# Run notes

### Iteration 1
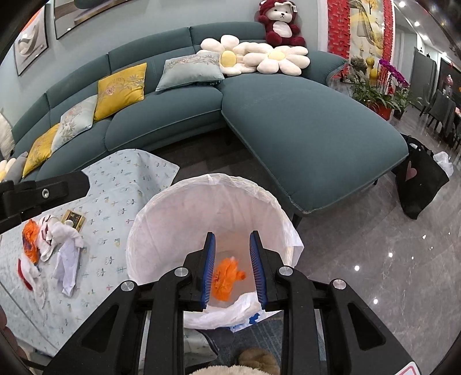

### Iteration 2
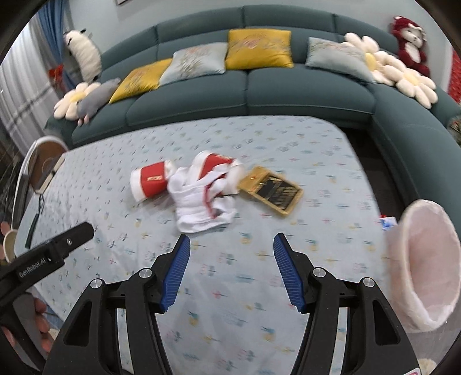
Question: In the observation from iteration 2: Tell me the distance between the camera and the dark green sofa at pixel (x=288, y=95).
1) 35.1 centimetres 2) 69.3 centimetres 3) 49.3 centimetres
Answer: 2)


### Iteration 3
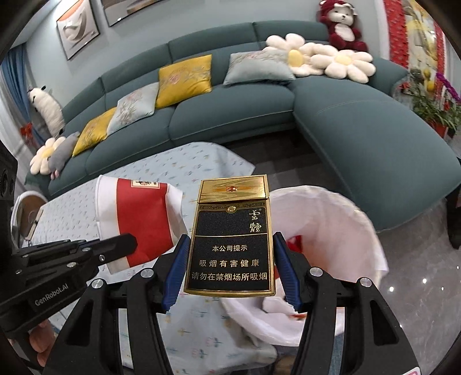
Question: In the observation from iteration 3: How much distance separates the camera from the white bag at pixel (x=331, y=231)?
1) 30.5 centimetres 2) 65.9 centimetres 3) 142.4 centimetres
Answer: 1)

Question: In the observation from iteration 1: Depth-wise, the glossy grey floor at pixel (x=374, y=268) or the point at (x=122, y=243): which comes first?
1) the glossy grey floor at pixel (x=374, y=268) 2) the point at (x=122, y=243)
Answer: 2)

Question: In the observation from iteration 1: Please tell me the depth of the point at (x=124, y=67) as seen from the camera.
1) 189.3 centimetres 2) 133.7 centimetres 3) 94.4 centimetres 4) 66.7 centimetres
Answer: 3)

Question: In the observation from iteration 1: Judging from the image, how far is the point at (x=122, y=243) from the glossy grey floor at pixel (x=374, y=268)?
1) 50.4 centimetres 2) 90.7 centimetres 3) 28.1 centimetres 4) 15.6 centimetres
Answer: 2)

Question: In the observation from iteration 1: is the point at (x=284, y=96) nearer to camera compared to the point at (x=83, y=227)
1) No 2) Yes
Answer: 1)

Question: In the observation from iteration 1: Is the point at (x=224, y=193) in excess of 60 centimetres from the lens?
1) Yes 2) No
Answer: 2)

